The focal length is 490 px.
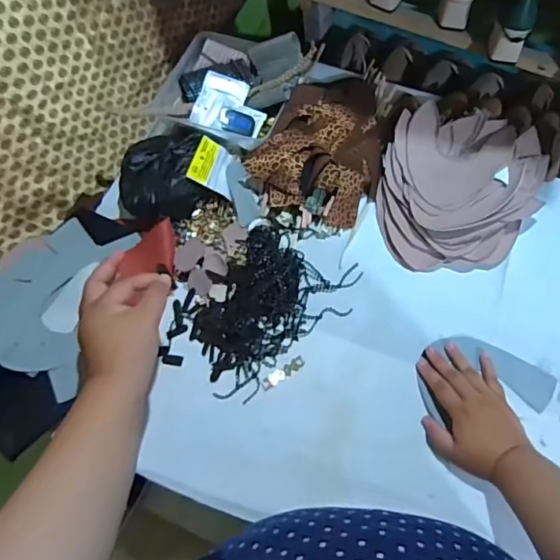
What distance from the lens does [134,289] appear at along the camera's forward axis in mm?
564

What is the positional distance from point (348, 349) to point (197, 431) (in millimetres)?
211

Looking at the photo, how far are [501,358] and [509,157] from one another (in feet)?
0.948

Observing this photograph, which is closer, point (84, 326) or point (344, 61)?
point (84, 326)

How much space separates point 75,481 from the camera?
46.7cm

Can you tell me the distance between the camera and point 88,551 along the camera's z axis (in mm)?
458

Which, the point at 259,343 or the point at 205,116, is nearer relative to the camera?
the point at 259,343

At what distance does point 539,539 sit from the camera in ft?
1.564

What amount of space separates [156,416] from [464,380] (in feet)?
1.277

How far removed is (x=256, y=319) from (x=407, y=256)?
23.3cm

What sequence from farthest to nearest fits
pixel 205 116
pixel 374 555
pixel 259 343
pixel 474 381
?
1. pixel 205 116
2. pixel 259 343
3. pixel 474 381
4. pixel 374 555

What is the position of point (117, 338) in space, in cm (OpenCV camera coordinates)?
(-15.8, 5.3, 54.4)

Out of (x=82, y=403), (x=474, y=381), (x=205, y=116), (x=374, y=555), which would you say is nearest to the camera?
(x=374, y=555)

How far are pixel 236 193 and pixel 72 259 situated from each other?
24.3cm

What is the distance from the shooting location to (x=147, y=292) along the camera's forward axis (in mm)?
564

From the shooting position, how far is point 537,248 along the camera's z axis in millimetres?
699

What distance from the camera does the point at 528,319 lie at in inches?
26.56

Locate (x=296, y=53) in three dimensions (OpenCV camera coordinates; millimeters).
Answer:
(27, -370, 759)

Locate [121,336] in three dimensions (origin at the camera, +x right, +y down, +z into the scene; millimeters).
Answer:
(-155, 51, 545)

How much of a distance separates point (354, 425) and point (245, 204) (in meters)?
0.340

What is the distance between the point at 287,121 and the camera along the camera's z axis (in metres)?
0.732

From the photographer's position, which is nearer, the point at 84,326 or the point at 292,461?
the point at 84,326

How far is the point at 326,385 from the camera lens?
0.677m
